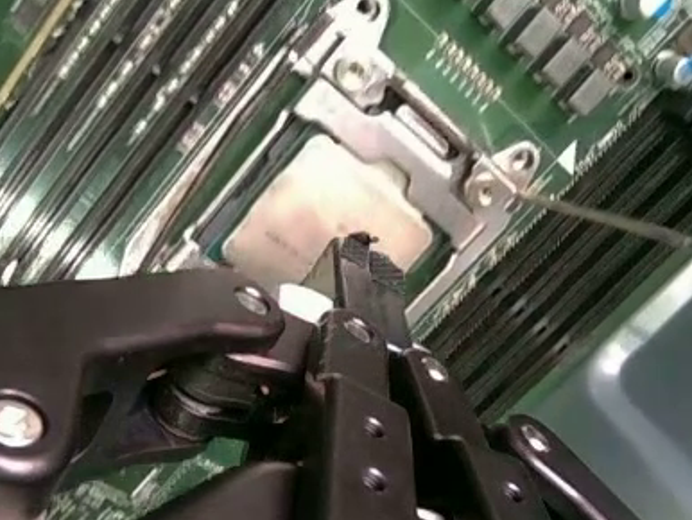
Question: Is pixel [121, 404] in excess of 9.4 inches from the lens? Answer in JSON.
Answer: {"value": false}

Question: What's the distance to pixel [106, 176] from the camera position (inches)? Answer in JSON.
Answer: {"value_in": 6.5}

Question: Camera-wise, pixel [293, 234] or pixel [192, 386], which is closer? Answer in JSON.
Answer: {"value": "pixel [192, 386]"}

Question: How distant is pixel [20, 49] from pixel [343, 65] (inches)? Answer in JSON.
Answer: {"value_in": 2.8}

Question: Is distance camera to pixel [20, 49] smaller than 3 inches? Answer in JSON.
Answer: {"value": false}

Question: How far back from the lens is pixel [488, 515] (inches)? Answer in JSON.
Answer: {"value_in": 3.5}

